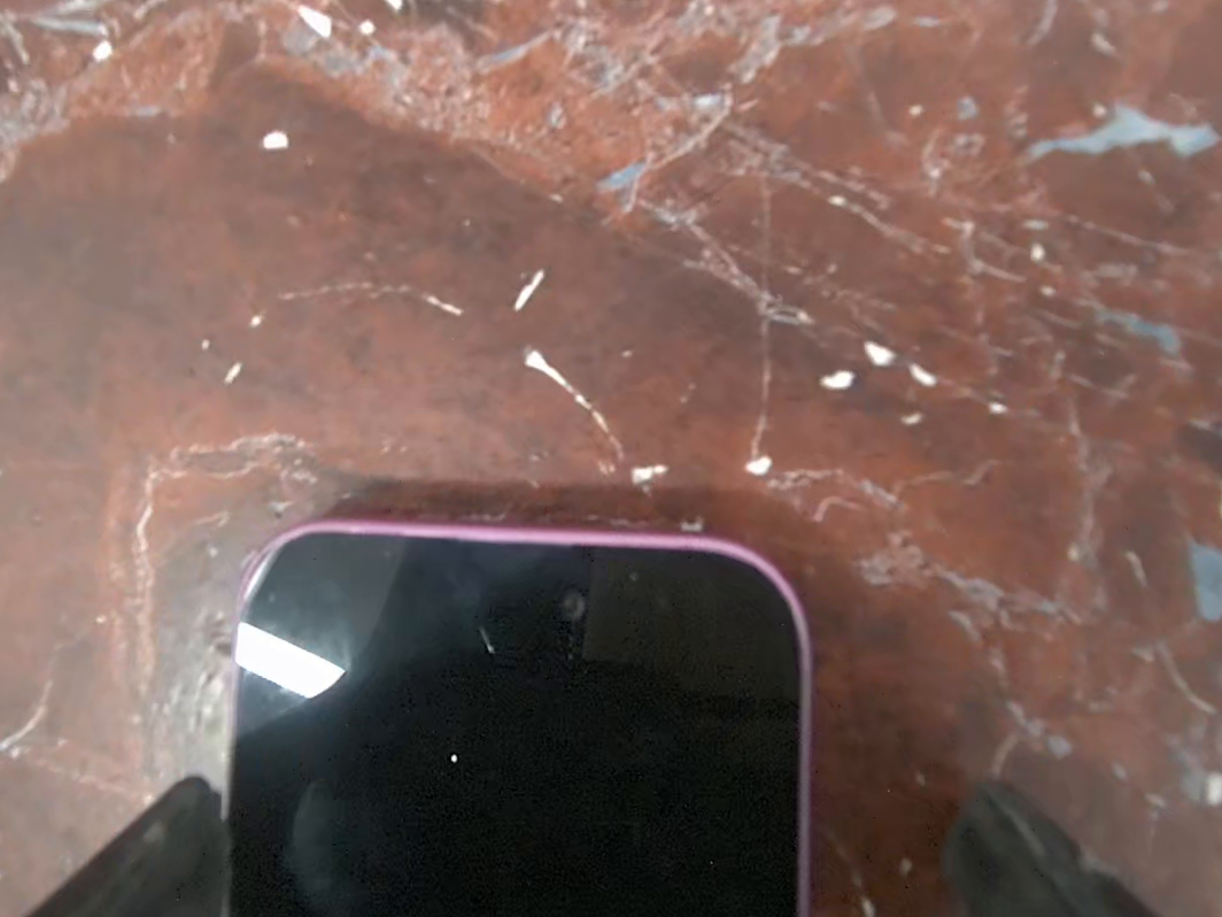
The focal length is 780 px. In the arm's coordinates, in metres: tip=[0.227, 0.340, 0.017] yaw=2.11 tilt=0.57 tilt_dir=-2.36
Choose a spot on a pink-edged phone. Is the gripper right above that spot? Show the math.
Pink-edged phone: pixel (519, 754)
Where the gripper would land: (570, 816)
Offset right in the image ≈ -0.007 m
Offset up in the image ≈ 0.006 m
Image right, in the arm's axes = (cos(yaw), sin(yaw)) = (cos(2.11), sin(2.11)) = (-0.513, 0.858)
Image up, in the arm's axes = (-sin(yaw), cos(yaw)) = (-0.858, -0.513)
Move = offset right × image right + offset up × image up = -0.007 × (-0.513, 0.858) + 0.006 × (-0.858, -0.513) = (-0.002, -0.009) m
New position = tip + move = (0.227, 0.340) + (-0.002, -0.009) = (0.225, 0.331) m
Distance to move = √((-0.002)² + (-0.009)²) = 0.009 m
Lined up (within 0.02 m)? 0.009 < 0.02, so yes
